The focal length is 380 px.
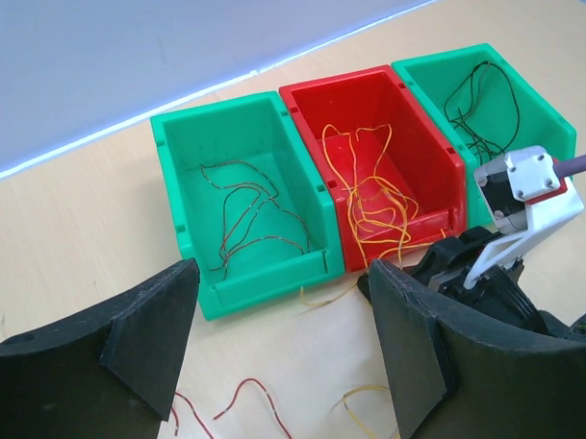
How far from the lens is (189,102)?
46.3cm

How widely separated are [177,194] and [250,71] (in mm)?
267

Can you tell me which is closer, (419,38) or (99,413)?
(99,413)

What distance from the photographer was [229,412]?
11.17 inches

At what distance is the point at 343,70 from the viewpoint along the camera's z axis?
500mm

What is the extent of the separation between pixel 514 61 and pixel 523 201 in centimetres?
44.0

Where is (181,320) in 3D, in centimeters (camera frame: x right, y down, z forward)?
(-3.9, 3.5, 13.0)

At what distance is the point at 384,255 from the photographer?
318mm

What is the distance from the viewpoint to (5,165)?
402mm

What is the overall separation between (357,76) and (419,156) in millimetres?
99

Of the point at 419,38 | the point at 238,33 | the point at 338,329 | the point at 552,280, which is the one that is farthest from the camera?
the point at 419,38

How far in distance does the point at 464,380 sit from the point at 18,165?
480 millimetres

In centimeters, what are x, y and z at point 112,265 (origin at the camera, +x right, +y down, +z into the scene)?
(-16.7, 4.3, 34.7)

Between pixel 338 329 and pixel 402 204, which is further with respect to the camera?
pixel 402 204

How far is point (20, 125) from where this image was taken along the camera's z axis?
0.38m

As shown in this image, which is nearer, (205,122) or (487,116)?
(205,122)

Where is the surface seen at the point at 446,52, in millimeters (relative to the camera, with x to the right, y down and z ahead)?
(162, -176, 394)

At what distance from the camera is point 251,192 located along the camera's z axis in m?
0.39

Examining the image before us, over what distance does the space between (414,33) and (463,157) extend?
12.70 inches

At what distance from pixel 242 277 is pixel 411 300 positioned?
8.24 inches

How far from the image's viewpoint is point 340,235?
0.977ft

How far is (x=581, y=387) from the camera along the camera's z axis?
0.143ft

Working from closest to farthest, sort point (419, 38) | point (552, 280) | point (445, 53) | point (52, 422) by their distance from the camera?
point (52, 422) < point (552, 280) < point (445, 53) < point (419, 38)
